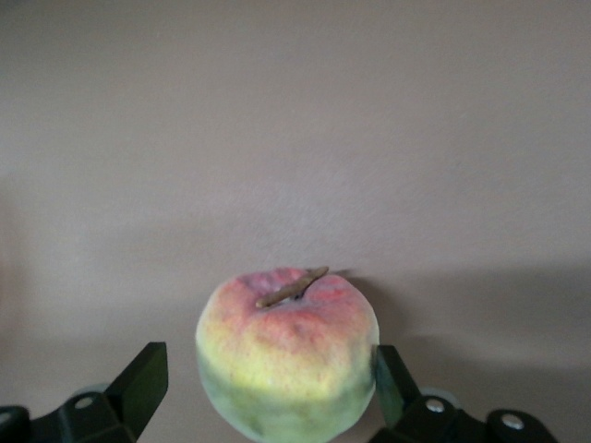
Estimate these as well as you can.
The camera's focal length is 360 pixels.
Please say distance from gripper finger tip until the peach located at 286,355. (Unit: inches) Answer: 1.3 in in a straight line.
